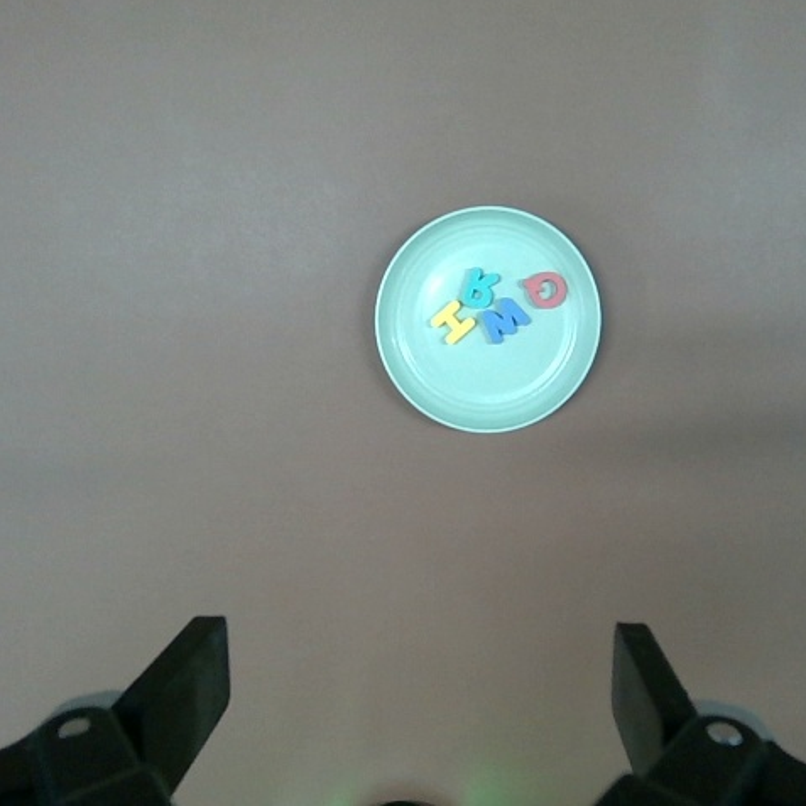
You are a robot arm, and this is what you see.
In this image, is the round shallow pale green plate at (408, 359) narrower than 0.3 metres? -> yes
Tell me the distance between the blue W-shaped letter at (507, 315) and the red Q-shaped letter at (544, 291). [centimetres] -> 4.0
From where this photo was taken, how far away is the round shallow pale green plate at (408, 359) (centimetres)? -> 60.1
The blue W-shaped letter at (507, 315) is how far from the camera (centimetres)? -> 59.5
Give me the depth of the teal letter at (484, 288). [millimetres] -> 588
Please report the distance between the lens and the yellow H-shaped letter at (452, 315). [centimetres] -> 59.3
